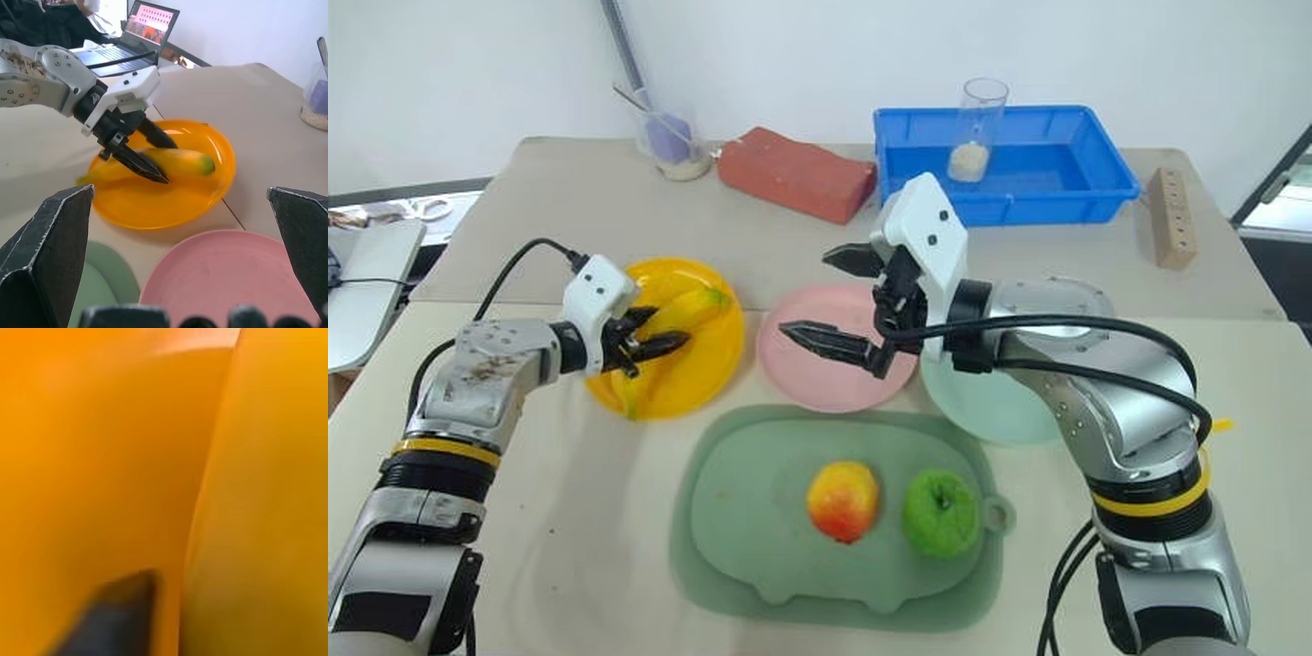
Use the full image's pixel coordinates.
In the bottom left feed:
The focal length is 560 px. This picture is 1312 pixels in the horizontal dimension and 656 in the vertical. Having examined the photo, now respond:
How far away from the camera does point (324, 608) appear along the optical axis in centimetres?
7.8

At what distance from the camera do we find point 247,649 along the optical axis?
79 millimetres

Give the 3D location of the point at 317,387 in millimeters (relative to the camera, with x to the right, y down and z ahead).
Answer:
(24, -16, 85)

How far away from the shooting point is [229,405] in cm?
9.3

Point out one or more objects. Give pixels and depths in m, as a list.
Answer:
- banana (300, 574): 0.080 m

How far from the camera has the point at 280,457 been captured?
8.5cm

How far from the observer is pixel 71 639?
0.074 metres

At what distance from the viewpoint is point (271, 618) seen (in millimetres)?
79

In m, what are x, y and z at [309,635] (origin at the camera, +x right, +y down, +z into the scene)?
(0.021, 0.021, 0.077)

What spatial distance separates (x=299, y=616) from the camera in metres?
0.078

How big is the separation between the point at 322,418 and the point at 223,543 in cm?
2.4

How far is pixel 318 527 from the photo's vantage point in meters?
0.081
